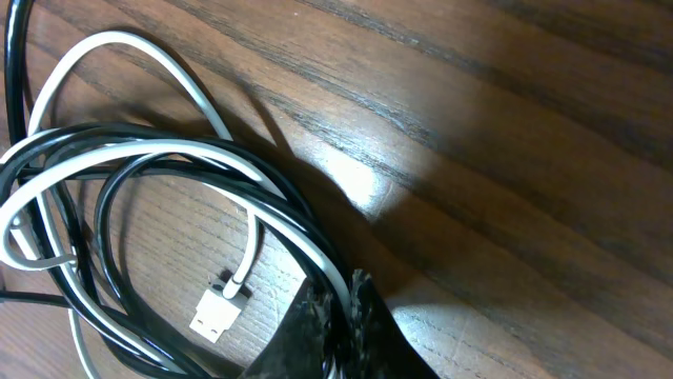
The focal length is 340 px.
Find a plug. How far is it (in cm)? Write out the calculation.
Position in the image: (218, 310)
Edge pixels: (200, 300), (232, 322)
Size in pixels = √((232 - 200)² + (322 - 300)²) = 39 px
Real size ≈ 1.4 cm
Distance = focal length × real size / size in pixels = 340 × 1.4 / 39 = 12.2 cm
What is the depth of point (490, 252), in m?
0.079
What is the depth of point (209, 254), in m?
0.116
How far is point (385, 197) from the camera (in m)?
0.084
